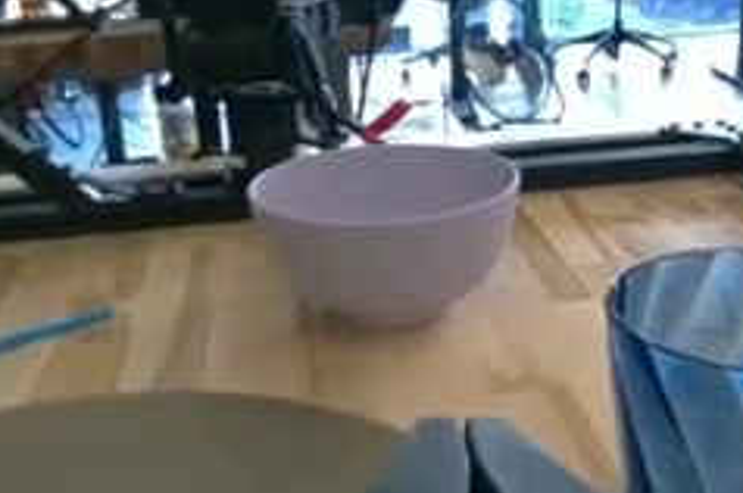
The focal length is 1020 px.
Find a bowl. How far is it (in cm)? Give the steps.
Pixel: (429, 238)
Edge pixels: (273, 237), (507, 237)
Apparent size = 507 - 273 = 234 px
Actual size ~ 12.2 cm
Distance = focal length * actual size / apparent size = 1020 * 12.2 / 234 = 53.2 cm
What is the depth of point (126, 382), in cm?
52.2
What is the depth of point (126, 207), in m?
0.735
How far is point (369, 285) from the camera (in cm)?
51.8
